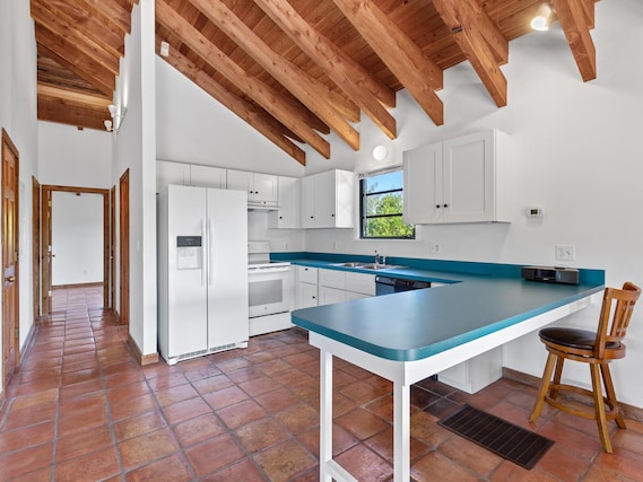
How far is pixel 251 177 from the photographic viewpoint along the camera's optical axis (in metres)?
4.72

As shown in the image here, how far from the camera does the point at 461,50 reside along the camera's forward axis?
9.23 ft

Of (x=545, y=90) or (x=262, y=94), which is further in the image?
(x=262, y=94)

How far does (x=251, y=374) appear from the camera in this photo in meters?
3.08

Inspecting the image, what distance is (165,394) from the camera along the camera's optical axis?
2.68 m

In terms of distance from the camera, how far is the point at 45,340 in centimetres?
412

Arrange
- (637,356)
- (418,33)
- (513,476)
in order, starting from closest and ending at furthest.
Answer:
(513,476) < (637,356) < (418,33)

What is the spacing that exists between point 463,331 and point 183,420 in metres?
1.98

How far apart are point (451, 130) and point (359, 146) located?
1.35 metres

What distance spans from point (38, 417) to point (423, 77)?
4134mm

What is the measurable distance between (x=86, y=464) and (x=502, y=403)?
2.73 metres

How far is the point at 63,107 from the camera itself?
20.2ft

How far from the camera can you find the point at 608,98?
8.21ft

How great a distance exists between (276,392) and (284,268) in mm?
1944

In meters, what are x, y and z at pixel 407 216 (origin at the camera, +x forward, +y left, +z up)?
(3.49, -0.87, 0.25)

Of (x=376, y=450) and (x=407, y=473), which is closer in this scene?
(x=407, y=473)

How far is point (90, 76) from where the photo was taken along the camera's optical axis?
5.43 m

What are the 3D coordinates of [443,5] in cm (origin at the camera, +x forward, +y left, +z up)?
(240, -85, 164)

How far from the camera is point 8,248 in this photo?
2.92 metres

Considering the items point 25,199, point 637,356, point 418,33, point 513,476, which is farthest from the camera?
point 25,199

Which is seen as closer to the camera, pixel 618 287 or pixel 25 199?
pixel 618 287

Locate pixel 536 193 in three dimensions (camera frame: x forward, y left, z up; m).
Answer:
(2.89, -1.79, 0.40)

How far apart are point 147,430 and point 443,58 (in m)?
3.90
